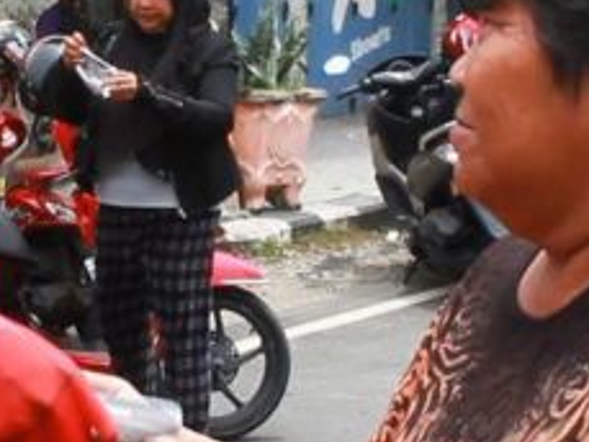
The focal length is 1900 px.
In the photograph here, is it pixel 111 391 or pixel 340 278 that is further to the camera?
pixel 340 278

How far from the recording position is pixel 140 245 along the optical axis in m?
5.51

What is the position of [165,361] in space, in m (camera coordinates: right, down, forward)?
(-0.37, 0.41, 5.54)

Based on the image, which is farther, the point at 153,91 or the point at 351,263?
the point at 351,263

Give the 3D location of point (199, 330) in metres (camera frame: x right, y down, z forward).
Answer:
(-0.28, 0.32, 5.54)

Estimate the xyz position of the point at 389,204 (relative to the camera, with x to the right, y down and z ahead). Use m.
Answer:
(0.44, -0.08, 9.07)

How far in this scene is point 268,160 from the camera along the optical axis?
10289mm

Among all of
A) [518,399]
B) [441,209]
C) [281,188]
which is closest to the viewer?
[518,399]

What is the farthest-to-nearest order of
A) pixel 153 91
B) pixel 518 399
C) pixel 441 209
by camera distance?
1. pixel 441 209
2. pixel 153 91
3. pixel 518 399

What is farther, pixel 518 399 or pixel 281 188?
pixel 281 188

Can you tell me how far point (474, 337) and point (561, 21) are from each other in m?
0.35

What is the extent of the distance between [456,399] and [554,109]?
0.95 ft

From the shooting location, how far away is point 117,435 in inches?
66.2

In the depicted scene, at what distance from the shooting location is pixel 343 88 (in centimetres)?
1593

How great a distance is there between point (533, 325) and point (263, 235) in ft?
26.7

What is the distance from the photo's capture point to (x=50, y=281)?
6090 mm

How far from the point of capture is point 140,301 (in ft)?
18.4

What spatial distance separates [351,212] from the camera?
1079 centimetres

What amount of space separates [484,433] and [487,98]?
272mm

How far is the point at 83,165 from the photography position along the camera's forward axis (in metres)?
5.56

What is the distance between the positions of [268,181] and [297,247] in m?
0.48

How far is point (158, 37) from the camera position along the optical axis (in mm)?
5525

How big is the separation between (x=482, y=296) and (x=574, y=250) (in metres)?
0.18
